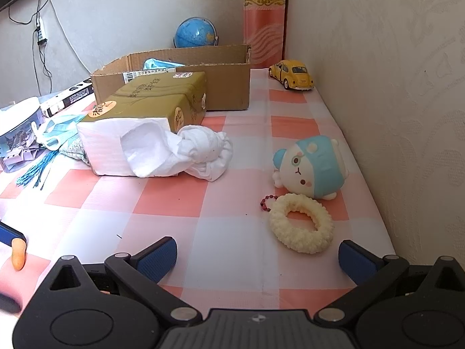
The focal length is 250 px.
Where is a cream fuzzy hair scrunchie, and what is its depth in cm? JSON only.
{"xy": [307, 241], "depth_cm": 15.0}
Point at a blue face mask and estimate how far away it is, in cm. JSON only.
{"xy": [58, 128], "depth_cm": 22.8}
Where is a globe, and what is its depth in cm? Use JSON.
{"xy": [197, 31], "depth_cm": 93.8}
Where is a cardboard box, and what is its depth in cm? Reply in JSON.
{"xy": [219, 69], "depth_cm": 27.8}
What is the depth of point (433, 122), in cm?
12.7
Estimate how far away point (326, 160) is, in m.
0.17
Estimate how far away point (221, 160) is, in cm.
19.8
